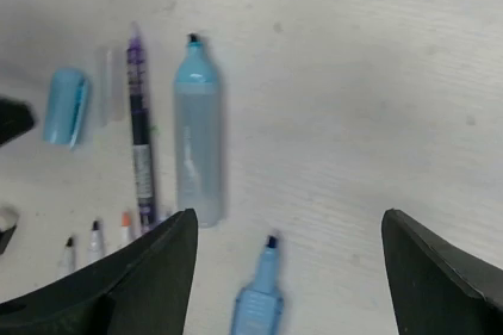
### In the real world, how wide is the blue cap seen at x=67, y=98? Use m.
0.019 m

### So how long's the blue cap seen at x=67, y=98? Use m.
0.040 m

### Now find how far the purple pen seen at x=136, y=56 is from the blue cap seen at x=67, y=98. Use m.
0.043 m

